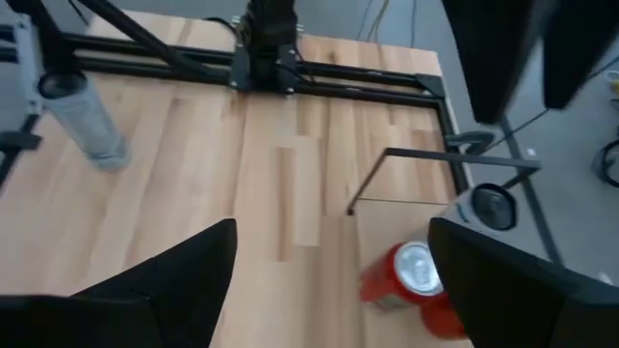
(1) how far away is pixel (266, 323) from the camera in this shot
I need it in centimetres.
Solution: Approximately 42.1 cm.
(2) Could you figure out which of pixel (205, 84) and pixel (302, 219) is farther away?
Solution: Pixel (205, 84).
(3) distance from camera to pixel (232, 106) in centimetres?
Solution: Approximately 59.0 cm.
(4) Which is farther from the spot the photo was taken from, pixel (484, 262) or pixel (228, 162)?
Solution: Pixel (228, 162).
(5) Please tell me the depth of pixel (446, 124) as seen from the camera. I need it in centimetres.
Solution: Approximately 62.9 cm.
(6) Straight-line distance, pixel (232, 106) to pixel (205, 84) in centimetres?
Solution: Approximately 7.5 cm.
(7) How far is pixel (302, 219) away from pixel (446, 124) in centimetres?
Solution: Approximately 36.0 cm.
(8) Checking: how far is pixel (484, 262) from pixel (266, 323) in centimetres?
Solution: Approximately 39.9 cm.
